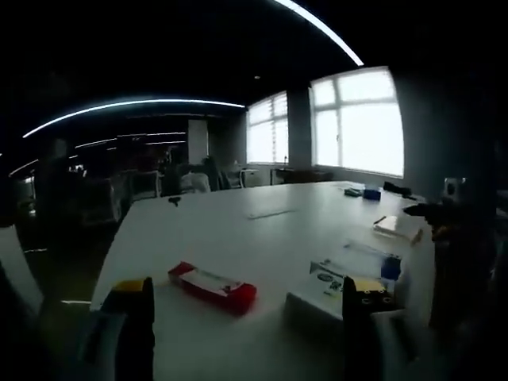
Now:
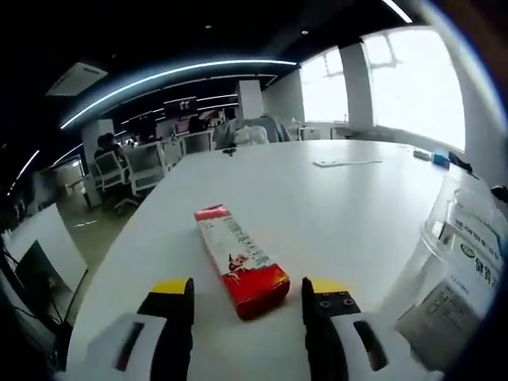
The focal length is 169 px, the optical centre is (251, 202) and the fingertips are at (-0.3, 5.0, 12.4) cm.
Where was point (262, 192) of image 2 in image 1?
[203, 243]
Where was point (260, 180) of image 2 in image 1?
[202, 232]
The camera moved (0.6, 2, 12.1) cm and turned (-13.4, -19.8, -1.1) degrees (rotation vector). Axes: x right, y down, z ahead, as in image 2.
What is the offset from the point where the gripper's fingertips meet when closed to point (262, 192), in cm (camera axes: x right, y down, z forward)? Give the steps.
In image 1: (203, 243)
Lens distortion: small
Without the rotation = (203, 243) rotated by (13.4, 19.8, 1.1) degrees = (263, 201)
Shift in y = 201 - 192 = 9 px, too small to triangulate
Depth ~ 30.6 cm
Right of the camera = (x - centre x) * depth / focal length = (262 - 251) * 30.6 / 169 = 2.0 cm
Down from the camera = (y - centre y) * depth / focal length = (192 - 202) * 30.6 / 169 = -1.8 cm
Offset = (right, down, depth) - fingertips = (2.0, -1.8, 30.6) - (-0.3, 5.0, 12.4) = (2.3, -6.8, 18.2) cm
Would closing now pinch that exact spot? no
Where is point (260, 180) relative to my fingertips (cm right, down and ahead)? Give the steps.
In image 1: (202, 232)
Lens distortion: too large to triangulate
Depth ~ 36.4 cm
Right of the camera = (x - centre x) * depth / focal length = (260 - 251) * 36.4 / 169 = 1.9 cm
Down from the camera = (y - centre y) * depth / focal length = (180 - 202) * 36.4 / 169 = -4.7 cm
Offset = (right, down, depth) - fingertips = (1.9, -4.7, 36.4) - (-0.3, 5.0, 12.4) = (2.2, -9.7, 24.0) cm
Would closing now pinch that exact spot? no
